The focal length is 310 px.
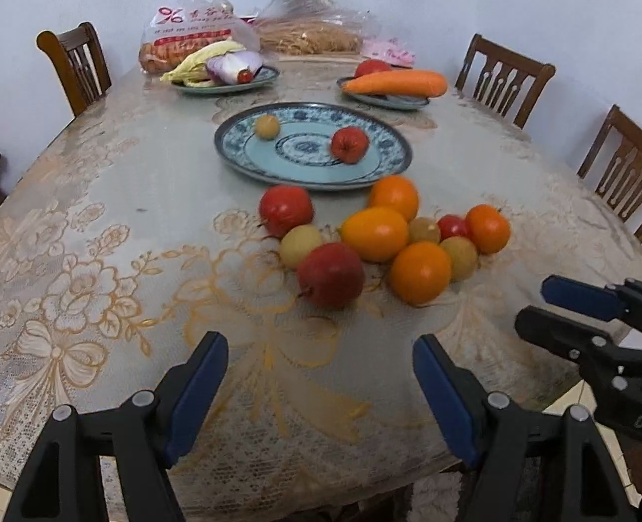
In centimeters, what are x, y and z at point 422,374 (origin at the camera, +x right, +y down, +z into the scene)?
(3.7, 4.1, 10.1)

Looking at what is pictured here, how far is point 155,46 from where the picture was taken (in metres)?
0.46

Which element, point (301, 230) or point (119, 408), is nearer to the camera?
point (119, 408)

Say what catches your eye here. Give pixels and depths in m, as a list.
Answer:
- red apple (349, 144): 0.232 m
- small yellow fruit (267, 127): 0.248 m
- carrot (396, 83): 0.369 m
- blue patterned plate (381, 168): 0.245 m

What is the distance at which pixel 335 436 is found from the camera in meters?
0.11

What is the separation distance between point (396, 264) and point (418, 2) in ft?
4.97

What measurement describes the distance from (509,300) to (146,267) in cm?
22.7

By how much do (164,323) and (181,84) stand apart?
385 millimetres

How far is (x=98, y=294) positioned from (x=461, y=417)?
0.601 ft

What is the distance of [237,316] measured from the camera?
0.480 ft

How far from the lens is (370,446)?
0.11 meters

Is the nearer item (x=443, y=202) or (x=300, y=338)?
(x=300, y=338)

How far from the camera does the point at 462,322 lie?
15.7cm

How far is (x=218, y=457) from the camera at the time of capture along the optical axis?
0.326 ft

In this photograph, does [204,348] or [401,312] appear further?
[401,312]

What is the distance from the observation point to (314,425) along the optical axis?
114 mm

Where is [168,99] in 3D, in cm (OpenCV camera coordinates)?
(-22.6, -23.8, 36.6)

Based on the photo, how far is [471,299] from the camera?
16.9 centimetres
